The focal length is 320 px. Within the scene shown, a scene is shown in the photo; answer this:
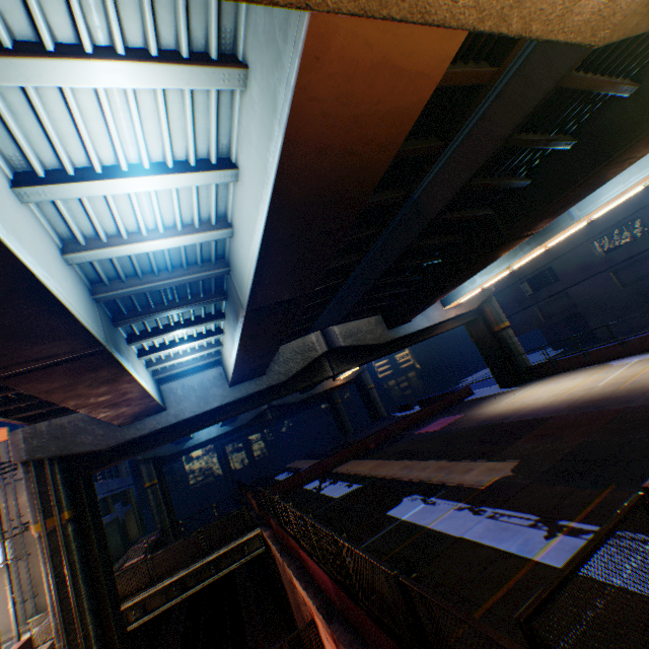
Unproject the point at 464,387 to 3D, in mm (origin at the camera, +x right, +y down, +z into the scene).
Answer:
(13836, 6244, 31969)

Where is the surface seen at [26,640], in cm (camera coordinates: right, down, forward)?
(-1216, 1291, 1326)

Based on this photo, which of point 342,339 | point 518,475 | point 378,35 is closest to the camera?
point 378,35

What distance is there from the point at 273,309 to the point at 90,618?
15740mm

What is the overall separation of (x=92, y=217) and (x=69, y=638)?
56.9 ft

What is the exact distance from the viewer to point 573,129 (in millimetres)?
10469

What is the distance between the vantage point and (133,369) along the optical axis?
33.4ft

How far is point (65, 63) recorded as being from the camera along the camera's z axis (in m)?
3.55

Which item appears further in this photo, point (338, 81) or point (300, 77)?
point (338, 81)

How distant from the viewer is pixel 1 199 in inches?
161

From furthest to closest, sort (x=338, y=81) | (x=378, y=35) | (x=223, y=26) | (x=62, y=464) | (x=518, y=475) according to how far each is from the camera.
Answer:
(x=62, y=464), (x=518, y=475), (x=223, y=26), (x=338, y=81), (x=378, y=35)

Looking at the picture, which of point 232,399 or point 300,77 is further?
point 232,399

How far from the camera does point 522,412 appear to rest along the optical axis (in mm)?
17656

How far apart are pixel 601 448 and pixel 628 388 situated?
6347mm

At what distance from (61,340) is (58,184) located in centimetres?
313

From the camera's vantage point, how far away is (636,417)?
10961 millimetres

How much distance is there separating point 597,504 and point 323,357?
1599 centimetres

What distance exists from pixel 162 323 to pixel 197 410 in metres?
7.48

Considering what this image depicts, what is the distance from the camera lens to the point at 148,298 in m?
9.18

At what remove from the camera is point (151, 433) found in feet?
55.0

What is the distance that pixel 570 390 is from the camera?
1767cm

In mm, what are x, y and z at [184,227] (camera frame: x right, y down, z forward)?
(-3109, -2144, 7184)

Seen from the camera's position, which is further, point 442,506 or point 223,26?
point 442,506
